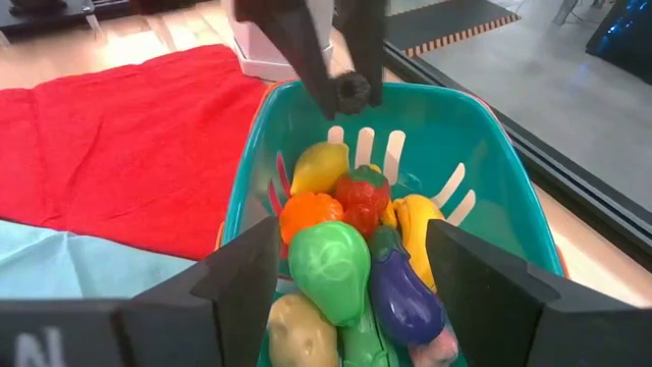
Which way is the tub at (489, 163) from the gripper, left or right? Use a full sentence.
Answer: Aligning the TCP with the tub at (489, 163) requires a shift to the right.
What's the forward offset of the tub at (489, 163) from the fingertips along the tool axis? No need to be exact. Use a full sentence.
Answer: Moving straight along its axis, the tool tip reaches the level of the tub at (489, 163) after 11 centimeters.
